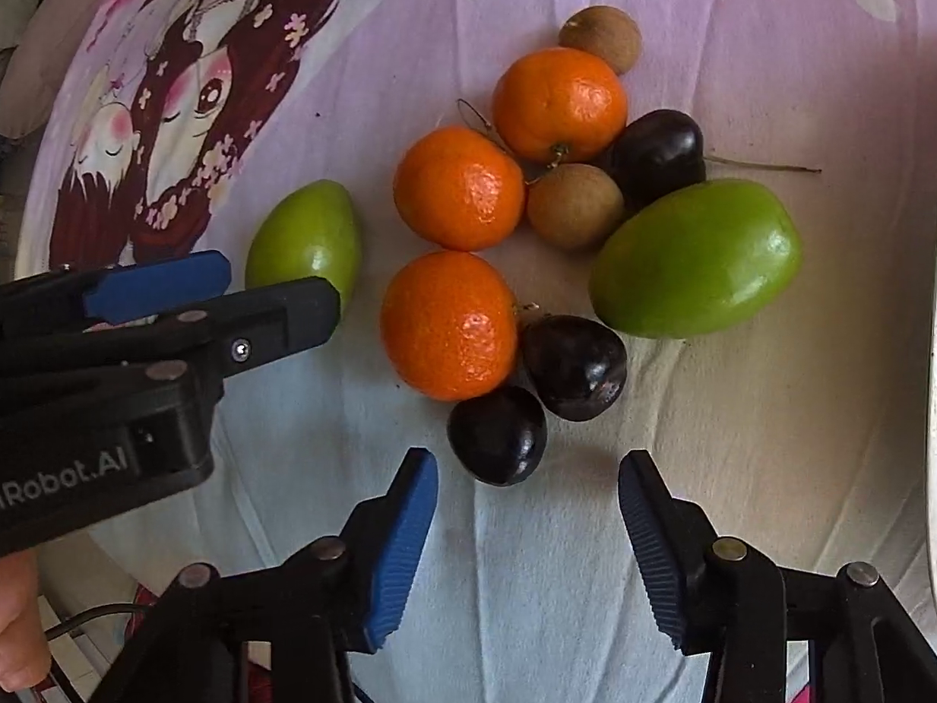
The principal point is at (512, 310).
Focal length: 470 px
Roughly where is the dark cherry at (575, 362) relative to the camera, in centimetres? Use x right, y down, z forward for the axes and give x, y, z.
(1.3, 0.7, 11.4)
